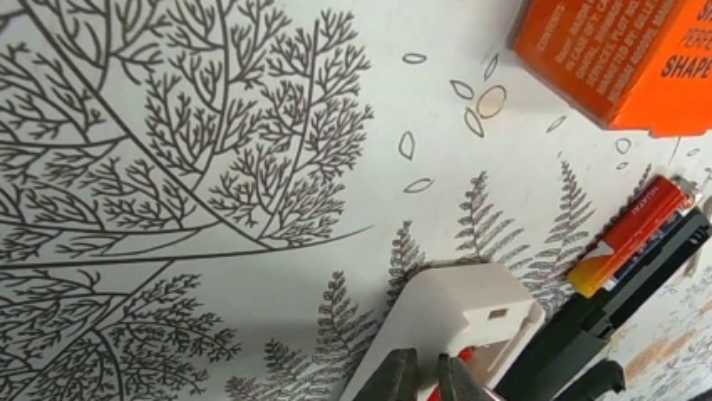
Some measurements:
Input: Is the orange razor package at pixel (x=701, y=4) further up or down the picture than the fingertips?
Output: Up.
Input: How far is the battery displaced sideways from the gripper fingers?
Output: Right by 2.8 inches.
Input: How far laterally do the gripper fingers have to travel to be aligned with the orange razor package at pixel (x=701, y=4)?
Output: Right by 1.7 inches.
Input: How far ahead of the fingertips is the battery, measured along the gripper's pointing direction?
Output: Roughly 2.5 inches.
